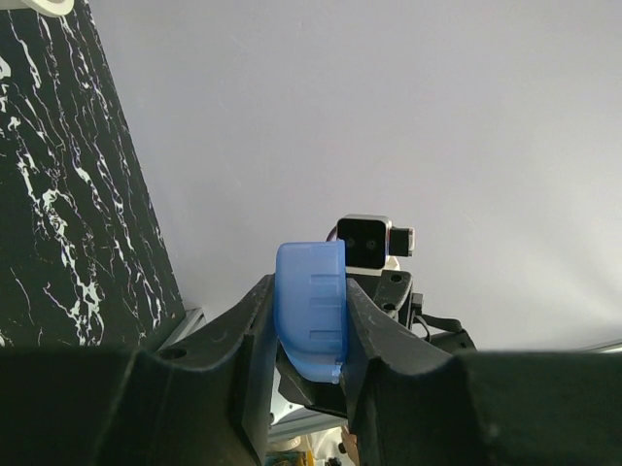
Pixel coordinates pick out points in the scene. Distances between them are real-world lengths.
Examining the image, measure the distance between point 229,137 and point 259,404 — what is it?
668 mm

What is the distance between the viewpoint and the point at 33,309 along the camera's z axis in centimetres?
33.9

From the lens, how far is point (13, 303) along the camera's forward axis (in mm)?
320

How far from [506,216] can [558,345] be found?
12.48 inches

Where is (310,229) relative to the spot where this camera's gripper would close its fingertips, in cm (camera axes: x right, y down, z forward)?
(-0.2, -3.3, 58.9)

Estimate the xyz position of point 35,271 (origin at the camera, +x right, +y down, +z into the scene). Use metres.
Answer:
(-0.261, 0.033, 0.353)

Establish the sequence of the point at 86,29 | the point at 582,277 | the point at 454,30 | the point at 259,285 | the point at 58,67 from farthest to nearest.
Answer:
the point at 582,277 > the point at 454,30 > the point at 86,29 > the point at 58,67 > the point at 259,285

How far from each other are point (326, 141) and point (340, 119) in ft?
0.156

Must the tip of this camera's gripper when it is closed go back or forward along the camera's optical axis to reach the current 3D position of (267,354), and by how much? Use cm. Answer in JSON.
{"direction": "back", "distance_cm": 4.5}

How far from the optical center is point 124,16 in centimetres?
66.2

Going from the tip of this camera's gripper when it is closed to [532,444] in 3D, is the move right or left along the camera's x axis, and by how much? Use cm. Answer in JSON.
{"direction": "right", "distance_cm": 1.9}

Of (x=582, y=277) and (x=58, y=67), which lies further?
(x=582, y=277)

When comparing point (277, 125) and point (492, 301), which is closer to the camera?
point (277, 125)

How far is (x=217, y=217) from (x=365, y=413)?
68.2 centimetres

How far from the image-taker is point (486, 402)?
32 millimetres

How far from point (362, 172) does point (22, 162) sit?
1.712 ft

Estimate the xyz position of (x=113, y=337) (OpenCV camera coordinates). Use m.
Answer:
(-0.237, 0.120, 0.448)

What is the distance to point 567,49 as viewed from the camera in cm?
68.6

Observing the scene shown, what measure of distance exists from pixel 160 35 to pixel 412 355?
0.767 m

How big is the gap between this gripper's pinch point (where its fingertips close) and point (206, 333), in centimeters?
6.6

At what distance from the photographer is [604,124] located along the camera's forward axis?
2.332ft

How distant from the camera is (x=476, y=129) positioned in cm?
71.1

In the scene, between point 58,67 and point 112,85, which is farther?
point 112,85

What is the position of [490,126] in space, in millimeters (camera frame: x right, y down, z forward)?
(336, -208, 710)

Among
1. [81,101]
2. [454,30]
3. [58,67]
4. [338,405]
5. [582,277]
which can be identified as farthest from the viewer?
[582,277]

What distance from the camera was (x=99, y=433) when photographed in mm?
30

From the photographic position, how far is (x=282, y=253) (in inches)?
4.97
